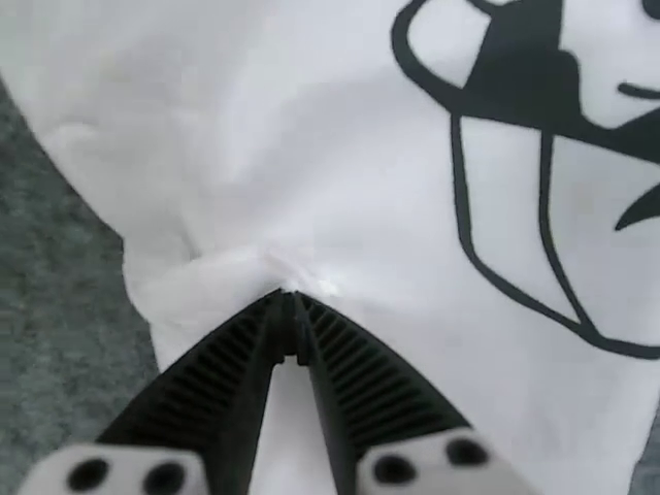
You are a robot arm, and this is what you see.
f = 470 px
camera to the black line drawing at [516, 156] distance pls
A. 111 mm
B. 370 mm
C. 202 mm
D. 61 mm
-> A.
I'd like the distance from the camera to the point at [528, 67].
A. 104 mm
B. 181 mm
-> A.
Find the depth of the point at [290, 437].
A. 142 mm
B. 215 mm
-> A.
